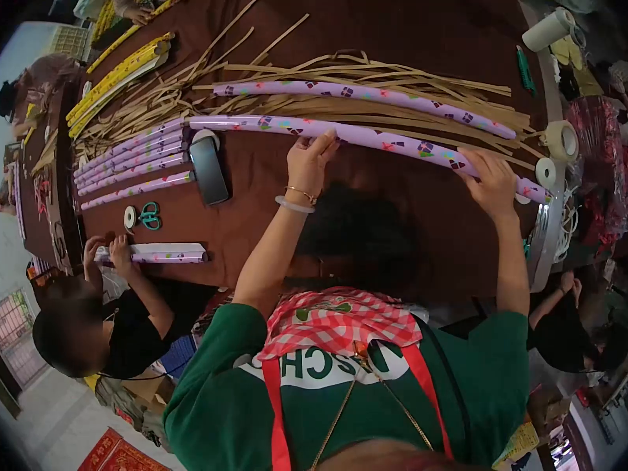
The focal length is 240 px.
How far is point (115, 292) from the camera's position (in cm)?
187.4

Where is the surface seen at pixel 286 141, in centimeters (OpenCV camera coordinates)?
(-6.2, -20.9, 50.8)

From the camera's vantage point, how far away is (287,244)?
377 millimetres

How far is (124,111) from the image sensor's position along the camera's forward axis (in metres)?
0.533

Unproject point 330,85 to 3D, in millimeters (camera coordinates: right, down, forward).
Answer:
(32, -305, 422)

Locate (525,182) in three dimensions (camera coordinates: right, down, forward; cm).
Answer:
(35.9, -9.2, 28.3)

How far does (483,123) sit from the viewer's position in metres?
0.385

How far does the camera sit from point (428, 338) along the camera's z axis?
0.244 metres

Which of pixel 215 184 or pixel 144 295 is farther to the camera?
pixel 144 295

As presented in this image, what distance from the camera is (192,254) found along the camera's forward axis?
1.985 feet

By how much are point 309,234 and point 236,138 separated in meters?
0.293

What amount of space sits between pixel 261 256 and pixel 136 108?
67.0cm

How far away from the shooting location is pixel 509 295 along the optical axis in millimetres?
303

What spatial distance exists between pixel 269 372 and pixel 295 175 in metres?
0.274

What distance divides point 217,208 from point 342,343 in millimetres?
464

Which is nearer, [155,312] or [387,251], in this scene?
[387,251]

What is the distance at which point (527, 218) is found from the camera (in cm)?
56.4

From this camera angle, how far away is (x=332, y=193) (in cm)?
52.0

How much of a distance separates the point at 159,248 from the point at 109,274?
2.417m

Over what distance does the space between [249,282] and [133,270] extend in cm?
61.6
